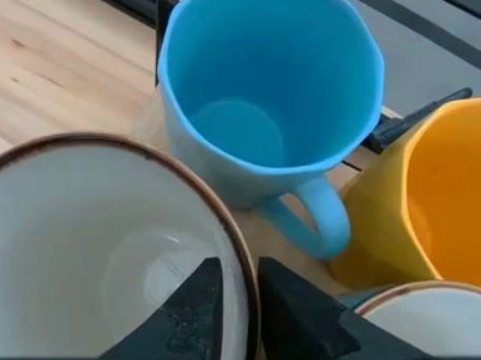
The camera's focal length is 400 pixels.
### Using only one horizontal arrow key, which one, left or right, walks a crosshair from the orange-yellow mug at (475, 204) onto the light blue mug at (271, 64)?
left

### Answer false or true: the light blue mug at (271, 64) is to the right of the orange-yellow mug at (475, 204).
false

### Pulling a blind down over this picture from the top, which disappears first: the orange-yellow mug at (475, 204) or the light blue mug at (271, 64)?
the light blue mug

